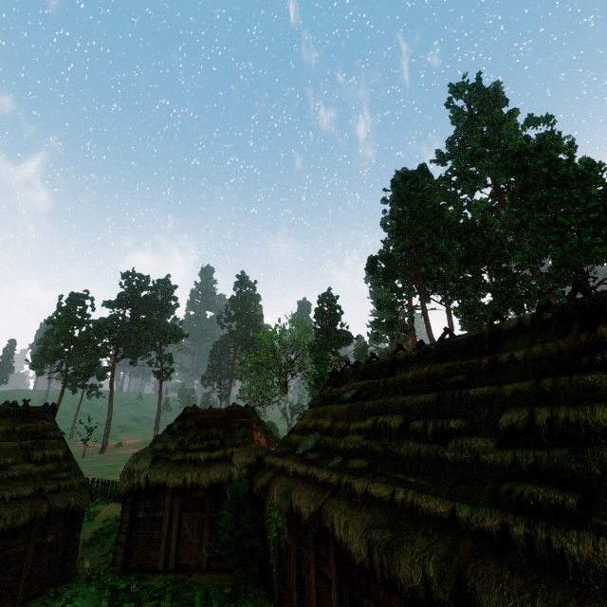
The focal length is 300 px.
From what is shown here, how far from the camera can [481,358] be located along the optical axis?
7.54 m

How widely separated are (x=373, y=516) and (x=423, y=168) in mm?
44489

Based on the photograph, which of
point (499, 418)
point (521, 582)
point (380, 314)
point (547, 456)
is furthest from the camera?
point (380, 314)

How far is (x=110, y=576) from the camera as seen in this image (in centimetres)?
1228

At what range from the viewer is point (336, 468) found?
8539 mm

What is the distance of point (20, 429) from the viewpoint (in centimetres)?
1551

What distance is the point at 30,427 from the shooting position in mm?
15914

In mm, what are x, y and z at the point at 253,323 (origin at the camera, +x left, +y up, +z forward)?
(12920, -5291, 78750)

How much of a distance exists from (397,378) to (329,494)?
4.10 meters

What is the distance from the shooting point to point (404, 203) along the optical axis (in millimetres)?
40156

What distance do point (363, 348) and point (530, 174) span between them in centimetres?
4113

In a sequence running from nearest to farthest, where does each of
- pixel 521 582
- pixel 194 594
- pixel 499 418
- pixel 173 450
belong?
pixel 521 582
pixel 499 418
pixel 194 594
pixel 173 450

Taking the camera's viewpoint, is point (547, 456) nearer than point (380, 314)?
Yes

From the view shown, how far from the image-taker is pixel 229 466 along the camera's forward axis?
13.2m

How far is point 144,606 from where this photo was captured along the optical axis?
1020 cm

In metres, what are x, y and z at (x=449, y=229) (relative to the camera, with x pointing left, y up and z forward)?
(-17.55, 8.86, 36.59)

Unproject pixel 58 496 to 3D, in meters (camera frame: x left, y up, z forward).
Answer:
(11.38, -8.96, 14.09)

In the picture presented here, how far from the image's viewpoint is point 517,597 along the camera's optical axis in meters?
3.54

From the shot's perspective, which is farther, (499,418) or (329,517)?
(329,517)

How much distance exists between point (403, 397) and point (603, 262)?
1158 inches

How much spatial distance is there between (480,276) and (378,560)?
31525 mm

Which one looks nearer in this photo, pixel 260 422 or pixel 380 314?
pixel 260 422

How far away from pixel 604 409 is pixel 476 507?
7.75 feet
